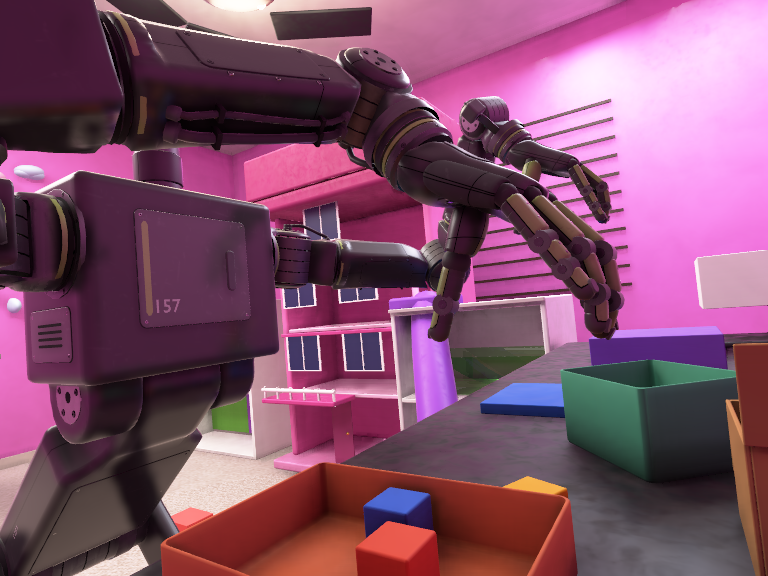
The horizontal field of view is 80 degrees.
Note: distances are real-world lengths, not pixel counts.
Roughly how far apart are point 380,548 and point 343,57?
34.9 cm

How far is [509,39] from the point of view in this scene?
11.837 feet

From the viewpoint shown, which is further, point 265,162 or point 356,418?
point 356,418

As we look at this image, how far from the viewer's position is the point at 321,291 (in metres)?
3.287

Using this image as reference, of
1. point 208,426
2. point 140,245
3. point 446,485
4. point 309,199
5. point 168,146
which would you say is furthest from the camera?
point 208,426

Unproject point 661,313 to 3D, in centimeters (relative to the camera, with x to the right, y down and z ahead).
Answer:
(192.1, 17.7, 314.4)

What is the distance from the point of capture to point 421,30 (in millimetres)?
3388

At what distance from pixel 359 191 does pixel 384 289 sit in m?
0.819

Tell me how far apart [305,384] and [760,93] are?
11.302 ft

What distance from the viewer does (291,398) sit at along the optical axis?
2.697 metres

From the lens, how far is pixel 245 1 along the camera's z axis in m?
2.510

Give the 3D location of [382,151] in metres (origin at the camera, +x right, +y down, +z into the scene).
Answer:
(-0.001, -0.102, 0.339)

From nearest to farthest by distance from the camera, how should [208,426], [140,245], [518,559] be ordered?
[518,559], [140,245], [208,426]

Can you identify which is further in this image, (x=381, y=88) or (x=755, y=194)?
(x=755, y=194)

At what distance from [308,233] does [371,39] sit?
1.708 m

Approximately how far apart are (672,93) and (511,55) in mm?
1242

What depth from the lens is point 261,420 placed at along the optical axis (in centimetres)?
318.1

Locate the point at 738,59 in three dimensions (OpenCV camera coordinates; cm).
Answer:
(226.6, -146.0, 290.3)

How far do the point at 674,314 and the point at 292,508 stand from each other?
134.37 inches

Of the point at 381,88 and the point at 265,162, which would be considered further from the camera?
the point at 265,162

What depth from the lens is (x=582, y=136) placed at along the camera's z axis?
11.186ft

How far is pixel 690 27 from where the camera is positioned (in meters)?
3.039

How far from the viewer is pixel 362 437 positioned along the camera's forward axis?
10.606 ft
